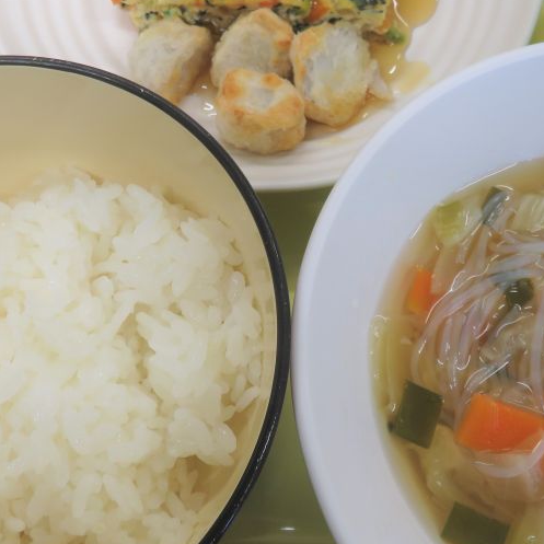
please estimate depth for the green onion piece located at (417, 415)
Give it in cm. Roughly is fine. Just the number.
21
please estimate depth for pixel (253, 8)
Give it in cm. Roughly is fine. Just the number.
29
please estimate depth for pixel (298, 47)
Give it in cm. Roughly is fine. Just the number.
28
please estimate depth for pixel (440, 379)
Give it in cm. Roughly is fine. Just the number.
22
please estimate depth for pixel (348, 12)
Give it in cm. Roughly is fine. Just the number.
29
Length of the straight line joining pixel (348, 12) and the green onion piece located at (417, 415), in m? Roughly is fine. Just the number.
0.13
